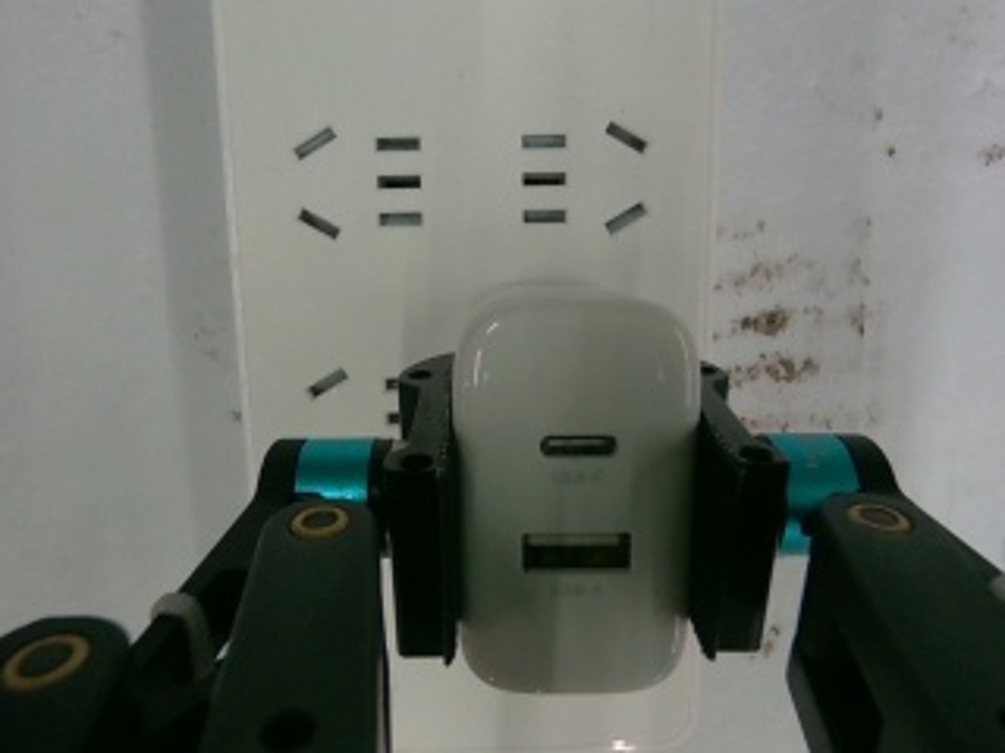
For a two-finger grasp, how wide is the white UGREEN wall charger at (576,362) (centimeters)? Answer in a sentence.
To fit around the white UGREEN wall charger at (576,362), the fingers should spread 2.9 centimeters.
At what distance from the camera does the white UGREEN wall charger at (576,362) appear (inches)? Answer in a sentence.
The depth of the white UGREEN wall charger at (576,362) is 3.3 inches.
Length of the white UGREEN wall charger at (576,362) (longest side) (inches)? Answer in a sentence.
At its longest, the white UGREEN wall charger at (576,362) measures roughly 2.1 inches.
